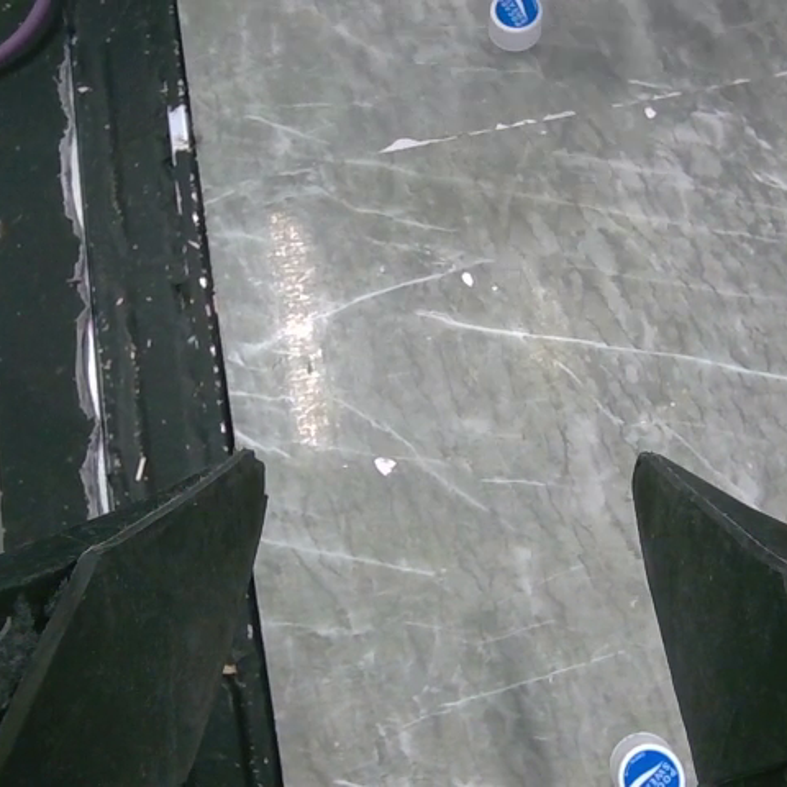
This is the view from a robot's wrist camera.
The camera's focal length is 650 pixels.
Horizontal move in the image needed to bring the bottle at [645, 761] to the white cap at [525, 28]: left.
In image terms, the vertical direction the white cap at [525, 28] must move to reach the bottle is down.
